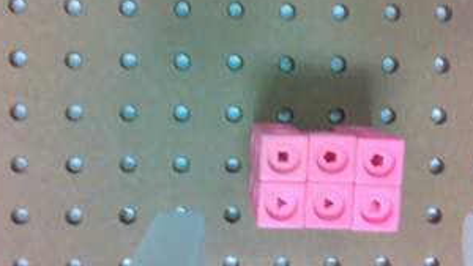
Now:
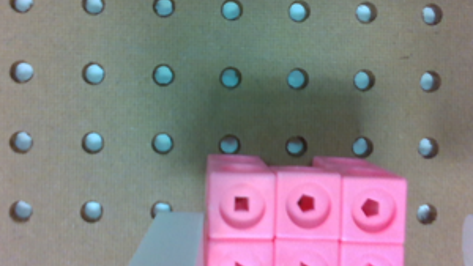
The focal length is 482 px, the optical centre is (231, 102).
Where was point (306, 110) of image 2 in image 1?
[345, 88]
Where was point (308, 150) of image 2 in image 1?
[345, 118]
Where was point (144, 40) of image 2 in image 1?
[222, 35]
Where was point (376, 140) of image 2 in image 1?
[398, 111]
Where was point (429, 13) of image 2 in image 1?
[442, 12]
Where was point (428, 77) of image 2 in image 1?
[439, 62]
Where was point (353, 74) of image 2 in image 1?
[382, 60]
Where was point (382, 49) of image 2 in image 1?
[404, 41]
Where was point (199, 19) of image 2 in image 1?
[264, 19]
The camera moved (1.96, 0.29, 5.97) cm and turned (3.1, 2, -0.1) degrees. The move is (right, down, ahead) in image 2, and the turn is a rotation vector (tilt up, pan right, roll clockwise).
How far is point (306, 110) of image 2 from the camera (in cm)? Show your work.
Match in image 1: (345, 88)
Lens distortion: small
With the camera's turn undone = (345, 88) rotated by (-3.1, -2, 0.1) degrees = (327, 114)
Parallax in x = 327 - 306 = 21 px
Pixels from centre = 327 - 231 = 96 px
Depth = (focal length × move right - pixels from centre × move ahead) / parallax = (482 × 1.96 - 96 × 5.97) / 21 = (944.72 - 573.12) / 21 = 371.6 / 21 = 17.7 cm
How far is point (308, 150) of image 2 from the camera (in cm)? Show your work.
Match in image 1: (345, 118)
Lens distortion: small
With the camera's turn undone = (345, 118) rotated by (-3.1, -2, 0.1) degrees = (328, 144)
Parallax in x = 328 - 308 = 20 px
Pixels from centre = 328 - 231 = 97 px
Depth = (focal length × move right - pixels from centre × move ahead) / parallax = (482 × 1.96 - 97 × 5.97) / 20 = (944.72 - 579.09) / 20 = 365.63 / 20 = 18.3 cm
